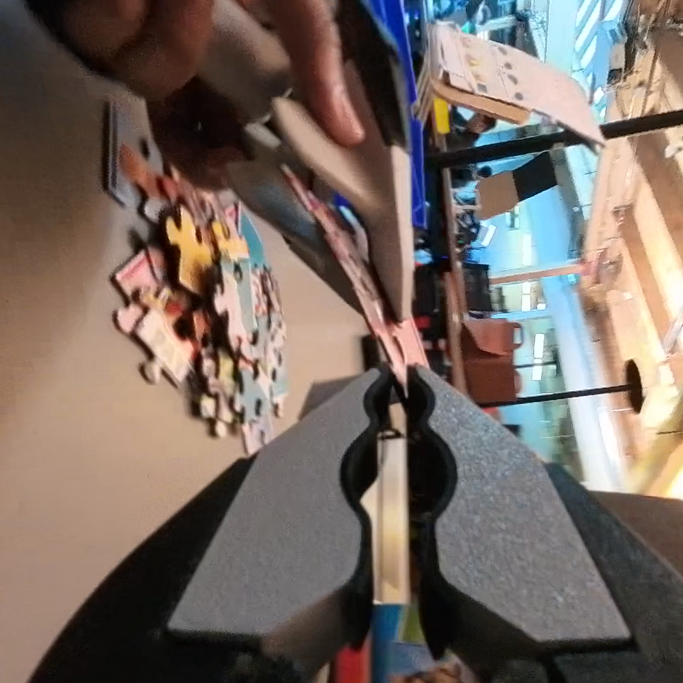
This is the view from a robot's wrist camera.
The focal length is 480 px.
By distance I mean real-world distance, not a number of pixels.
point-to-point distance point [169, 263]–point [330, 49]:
13.0cm.
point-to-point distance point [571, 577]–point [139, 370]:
20.8cm.
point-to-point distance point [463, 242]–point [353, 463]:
282.3cm.
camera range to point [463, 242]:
276.8cm.
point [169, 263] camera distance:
25.8cm.
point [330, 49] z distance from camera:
17.2cm.
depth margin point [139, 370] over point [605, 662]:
17.8cm.
